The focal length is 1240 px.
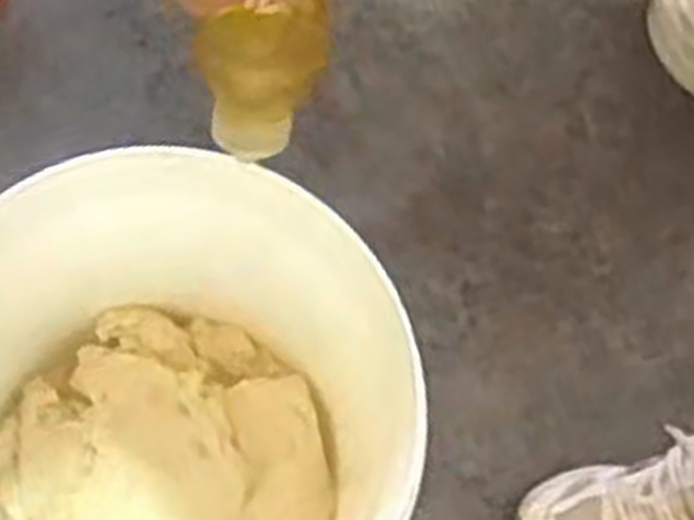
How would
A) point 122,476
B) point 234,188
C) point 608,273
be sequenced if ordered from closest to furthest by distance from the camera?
point 234,188
point 122,476
point 608,273

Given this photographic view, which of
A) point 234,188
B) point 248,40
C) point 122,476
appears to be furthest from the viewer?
point 122,476

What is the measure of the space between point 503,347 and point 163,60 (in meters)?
0.41

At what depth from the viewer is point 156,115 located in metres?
1.14

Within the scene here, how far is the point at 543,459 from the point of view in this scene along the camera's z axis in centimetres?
107.4

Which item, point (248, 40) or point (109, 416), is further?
point (109, 416)

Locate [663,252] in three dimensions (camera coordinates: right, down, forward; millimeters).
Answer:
(281, -8, 1167)

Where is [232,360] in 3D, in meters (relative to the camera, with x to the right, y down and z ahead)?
(-0.093, 0.082, 1.009)

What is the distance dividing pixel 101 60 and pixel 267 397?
15.04 inches

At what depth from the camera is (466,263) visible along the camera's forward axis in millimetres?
1128

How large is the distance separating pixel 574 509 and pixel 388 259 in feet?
0.84

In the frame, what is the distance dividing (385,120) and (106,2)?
0.29 metres

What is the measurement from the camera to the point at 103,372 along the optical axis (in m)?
0.97

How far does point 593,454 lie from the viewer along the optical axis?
1.08 meters

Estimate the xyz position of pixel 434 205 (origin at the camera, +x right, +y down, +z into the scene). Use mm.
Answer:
(77, -49, 1133)

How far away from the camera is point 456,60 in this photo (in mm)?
1190

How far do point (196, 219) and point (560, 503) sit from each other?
1.310 feet

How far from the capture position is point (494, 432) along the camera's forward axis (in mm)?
1076

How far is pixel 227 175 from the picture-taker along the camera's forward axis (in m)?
0.75

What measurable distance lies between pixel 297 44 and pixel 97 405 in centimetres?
46.8

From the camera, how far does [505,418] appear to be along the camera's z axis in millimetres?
1084

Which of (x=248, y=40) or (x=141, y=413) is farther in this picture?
(x=141, y=413)

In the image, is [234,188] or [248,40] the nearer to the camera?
[248,40]
